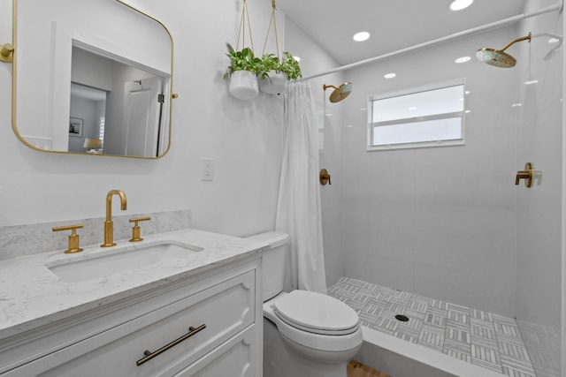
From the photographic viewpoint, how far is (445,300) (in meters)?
2.39

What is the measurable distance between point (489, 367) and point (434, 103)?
2133 millimetres

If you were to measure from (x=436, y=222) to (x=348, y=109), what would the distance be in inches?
58.4

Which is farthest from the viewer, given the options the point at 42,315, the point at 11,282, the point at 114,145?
the point at 114,145

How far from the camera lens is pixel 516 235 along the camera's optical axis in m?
2.10

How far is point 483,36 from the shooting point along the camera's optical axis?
7.39 feet

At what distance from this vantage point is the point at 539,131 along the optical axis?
58.6 inches

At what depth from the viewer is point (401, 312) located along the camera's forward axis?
7.25 feet

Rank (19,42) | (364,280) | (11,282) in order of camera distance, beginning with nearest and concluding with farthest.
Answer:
(11,282), (19,42), (364,280)

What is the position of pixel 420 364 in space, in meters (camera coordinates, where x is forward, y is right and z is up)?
(1.48, 0.78, -1.00)

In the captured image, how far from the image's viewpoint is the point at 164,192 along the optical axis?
1285 mm

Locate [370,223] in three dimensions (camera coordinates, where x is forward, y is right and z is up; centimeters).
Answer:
(281, 94, -38)

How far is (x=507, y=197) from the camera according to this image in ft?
7.07

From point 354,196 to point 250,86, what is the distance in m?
1.82

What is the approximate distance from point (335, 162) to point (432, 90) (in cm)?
114

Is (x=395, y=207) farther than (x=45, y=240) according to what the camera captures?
Yes

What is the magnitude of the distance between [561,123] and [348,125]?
6.25 feet

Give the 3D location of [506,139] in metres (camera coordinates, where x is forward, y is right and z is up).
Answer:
(2.15, 1.85, 0.40)

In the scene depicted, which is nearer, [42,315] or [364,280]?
[42,315]

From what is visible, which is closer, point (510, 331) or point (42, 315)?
point (42, 315)

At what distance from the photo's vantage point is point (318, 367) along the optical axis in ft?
4.20

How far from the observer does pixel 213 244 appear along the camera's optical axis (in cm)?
103

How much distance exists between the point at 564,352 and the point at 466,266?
1.37m
